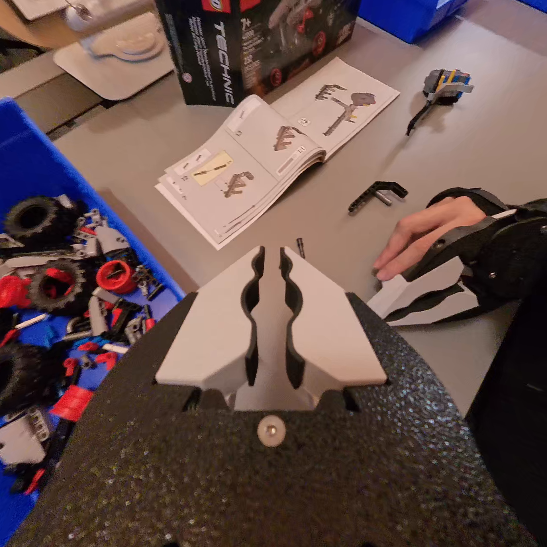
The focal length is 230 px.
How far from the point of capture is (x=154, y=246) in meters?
0.267

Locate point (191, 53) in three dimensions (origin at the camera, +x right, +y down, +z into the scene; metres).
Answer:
(-0.103, -0.275, 0.288)

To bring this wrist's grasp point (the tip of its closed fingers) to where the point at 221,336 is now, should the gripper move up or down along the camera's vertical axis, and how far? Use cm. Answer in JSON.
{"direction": "down", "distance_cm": 3.6}

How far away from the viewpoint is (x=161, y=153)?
0.313 meters

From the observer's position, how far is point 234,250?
0.269 meters

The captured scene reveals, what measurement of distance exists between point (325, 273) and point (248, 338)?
7.83 inches

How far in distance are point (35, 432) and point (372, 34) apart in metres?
0.723

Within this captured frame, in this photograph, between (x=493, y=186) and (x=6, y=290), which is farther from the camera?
(x=493, y=186)

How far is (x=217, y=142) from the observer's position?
1.022ft

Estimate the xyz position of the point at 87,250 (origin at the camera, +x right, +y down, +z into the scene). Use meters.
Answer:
(-0.194, -0.024, 0.239)

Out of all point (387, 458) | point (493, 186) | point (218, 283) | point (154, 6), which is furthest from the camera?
point (493, 186)

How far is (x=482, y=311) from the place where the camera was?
206 mm

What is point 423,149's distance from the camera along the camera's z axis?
1.079ft

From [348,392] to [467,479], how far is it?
26 mm

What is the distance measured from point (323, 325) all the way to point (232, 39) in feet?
1.171

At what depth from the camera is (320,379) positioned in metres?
0.067

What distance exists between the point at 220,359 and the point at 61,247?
26.6 centimetres

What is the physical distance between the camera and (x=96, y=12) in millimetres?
239

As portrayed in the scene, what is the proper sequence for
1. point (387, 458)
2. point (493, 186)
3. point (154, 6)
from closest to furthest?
point (387, 458) < point (154, 6) < point (493, 186)

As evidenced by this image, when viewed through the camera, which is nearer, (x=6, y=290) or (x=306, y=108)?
(x=6, y=290)

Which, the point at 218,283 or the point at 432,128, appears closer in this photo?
the point at 218,283

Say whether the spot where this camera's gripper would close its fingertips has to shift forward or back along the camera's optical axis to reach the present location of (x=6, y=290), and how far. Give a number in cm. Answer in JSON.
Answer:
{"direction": "forward", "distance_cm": 6.9}

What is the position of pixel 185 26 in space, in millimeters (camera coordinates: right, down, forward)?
(-102, -285, 264)

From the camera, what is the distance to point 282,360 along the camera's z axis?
0.229 meters

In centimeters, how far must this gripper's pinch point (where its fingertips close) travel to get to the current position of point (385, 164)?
26.5

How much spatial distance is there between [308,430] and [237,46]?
386mm

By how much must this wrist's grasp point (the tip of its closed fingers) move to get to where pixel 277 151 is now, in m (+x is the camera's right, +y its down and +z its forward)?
(0.006, -0.139, 0.135)
